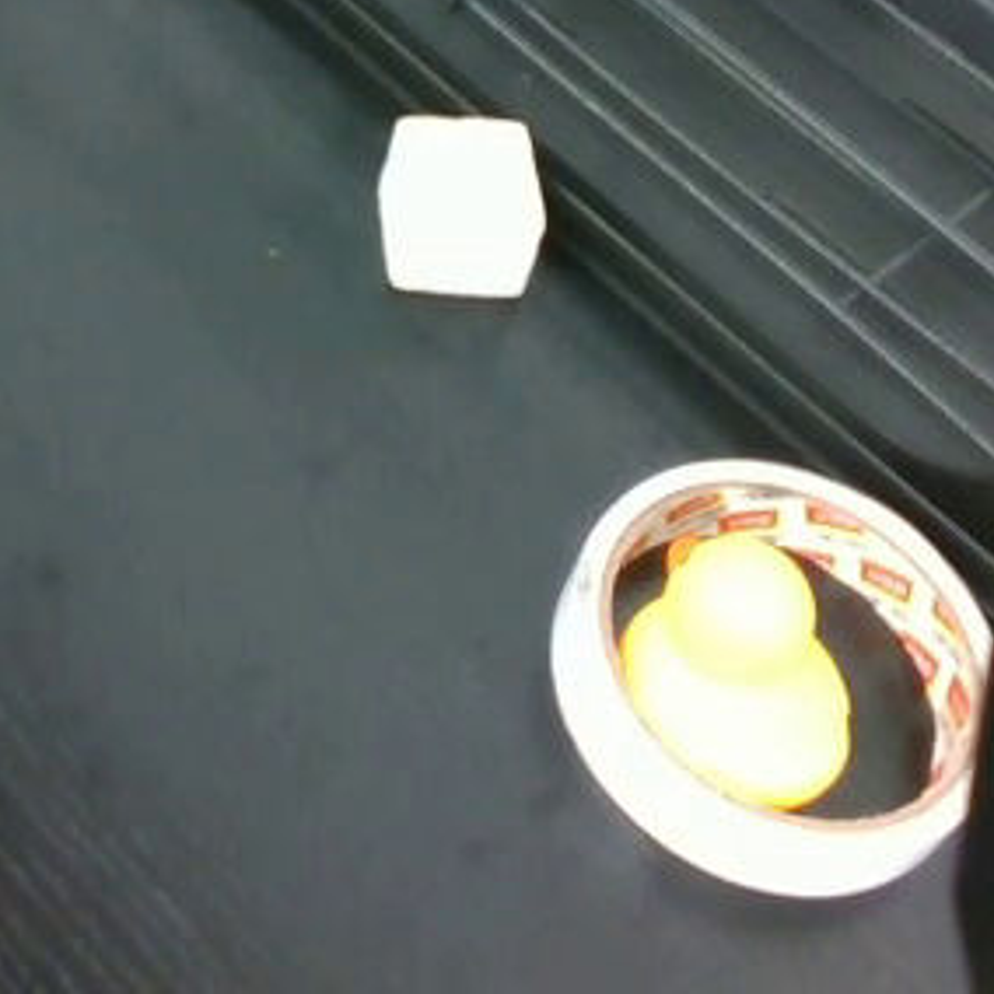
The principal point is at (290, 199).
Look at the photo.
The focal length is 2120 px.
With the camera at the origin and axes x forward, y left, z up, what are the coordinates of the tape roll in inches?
(17.3, -3.9, -5.3)

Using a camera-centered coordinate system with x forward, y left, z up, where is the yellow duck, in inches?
(17.6, -3.7, -4.0)

